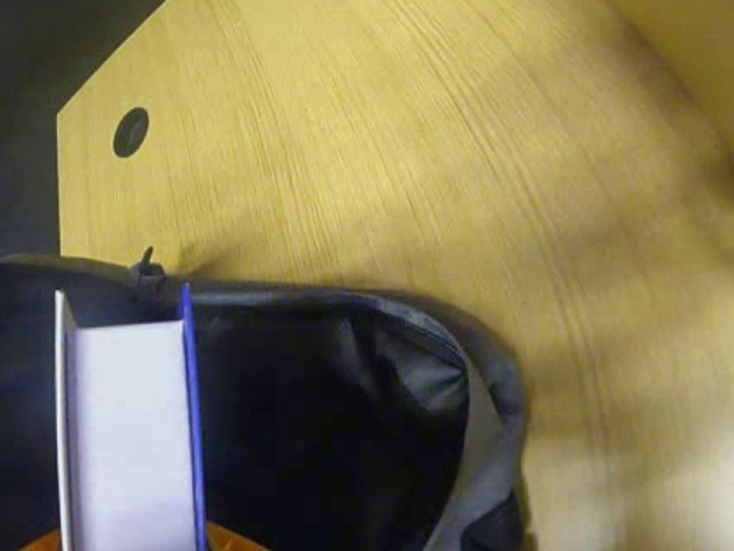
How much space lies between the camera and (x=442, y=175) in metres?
0.316

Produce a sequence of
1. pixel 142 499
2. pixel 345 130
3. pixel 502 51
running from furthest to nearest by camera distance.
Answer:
pixel 345 130
pixel 502 51
pixel 142 499

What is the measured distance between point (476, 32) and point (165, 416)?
30.3cm

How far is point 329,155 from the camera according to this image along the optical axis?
364 mm

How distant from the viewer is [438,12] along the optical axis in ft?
1.077

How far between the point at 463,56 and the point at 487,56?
0.055ft

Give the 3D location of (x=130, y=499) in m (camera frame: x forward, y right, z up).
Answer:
(0.117, -0.053, -0.063)

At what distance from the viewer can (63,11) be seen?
444mm

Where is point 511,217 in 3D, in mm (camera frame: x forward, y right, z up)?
(290, 80, 34)

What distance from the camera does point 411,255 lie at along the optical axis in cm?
32.0

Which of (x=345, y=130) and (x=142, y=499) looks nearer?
(x=142, y=499)

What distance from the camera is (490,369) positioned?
9.99 inches

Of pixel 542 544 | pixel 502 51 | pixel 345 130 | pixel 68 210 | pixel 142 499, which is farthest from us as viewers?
pixel 68 210

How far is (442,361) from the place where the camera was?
262 mm

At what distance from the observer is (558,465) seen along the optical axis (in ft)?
0.819

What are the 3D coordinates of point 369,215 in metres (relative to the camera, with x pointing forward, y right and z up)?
(0.340, 0.003, 0.040)

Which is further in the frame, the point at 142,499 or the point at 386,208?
the point at 386,208

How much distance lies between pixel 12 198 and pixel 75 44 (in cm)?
35.2

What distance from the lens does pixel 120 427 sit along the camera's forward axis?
124mm

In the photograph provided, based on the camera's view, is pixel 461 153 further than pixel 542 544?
Yes

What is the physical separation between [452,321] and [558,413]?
75mm

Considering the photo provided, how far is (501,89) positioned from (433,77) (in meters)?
0.048
